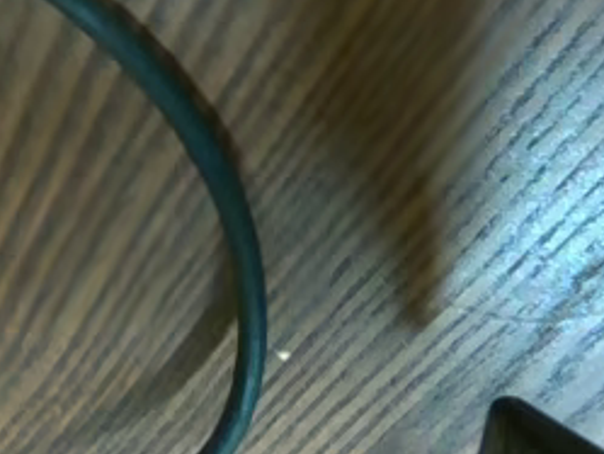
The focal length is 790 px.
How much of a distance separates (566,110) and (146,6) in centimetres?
5.2

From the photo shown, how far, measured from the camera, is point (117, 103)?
3.92 inches

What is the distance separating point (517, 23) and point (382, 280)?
39mm

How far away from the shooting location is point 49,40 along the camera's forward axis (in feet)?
0.312

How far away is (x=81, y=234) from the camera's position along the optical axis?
110 millimetres

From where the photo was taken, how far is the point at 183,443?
13.0 cm

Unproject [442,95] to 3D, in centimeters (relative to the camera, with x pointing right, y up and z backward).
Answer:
(1.7, 1.6, -9.9)

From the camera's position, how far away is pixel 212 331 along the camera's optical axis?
0.118m

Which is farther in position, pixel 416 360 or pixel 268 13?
pixel 416 360

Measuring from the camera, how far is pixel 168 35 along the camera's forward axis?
0.312 feet

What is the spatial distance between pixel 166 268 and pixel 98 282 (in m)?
0.011

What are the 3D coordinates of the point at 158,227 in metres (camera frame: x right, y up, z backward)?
(-0.020, 0.000, -0.109)

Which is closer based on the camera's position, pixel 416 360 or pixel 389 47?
pixel 389 47

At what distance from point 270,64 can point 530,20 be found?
30 millimetres

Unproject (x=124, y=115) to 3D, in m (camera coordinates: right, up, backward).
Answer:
(-0.023, 0.015, -0.100)

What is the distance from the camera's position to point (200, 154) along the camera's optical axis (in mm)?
102

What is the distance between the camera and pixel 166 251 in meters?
0.111

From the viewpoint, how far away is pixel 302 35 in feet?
0.313

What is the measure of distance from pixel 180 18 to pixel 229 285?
40mm
